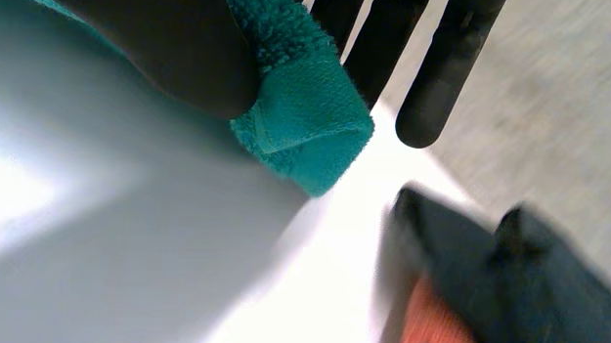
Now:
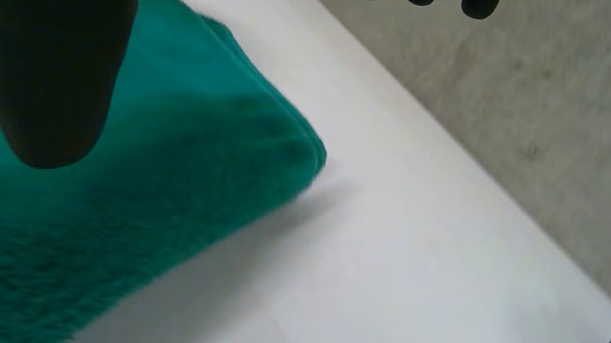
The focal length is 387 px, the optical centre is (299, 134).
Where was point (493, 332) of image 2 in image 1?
[247, 170]
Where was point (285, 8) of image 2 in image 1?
out of view
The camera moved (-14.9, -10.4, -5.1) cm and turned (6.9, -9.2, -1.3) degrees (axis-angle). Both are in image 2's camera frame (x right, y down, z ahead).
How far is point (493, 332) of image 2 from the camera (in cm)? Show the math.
In image 1: (247, 170)
Lens distortion: small
With the camera's turn undone = (247, 170) rotated by (-6.9, 9.2, 1.3) degrees = (308, 217)
Disparity in x = 308 - 493 = -185 px
Pixels from centre = 308 - 299 = 9 px
Depth = (focal length * move right - pixels from centre * move ahead) / disparity = (387 * (-14.9) - 9 * (-5.1)) / (-185) = (-5766.3 - (-45.9)) / (-185) = -5720.4 / (-185) = 30.9 cm
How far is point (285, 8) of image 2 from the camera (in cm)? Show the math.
In image 1: out of view, so can't triangulate
Depth by eye ≈ 59.1 cm
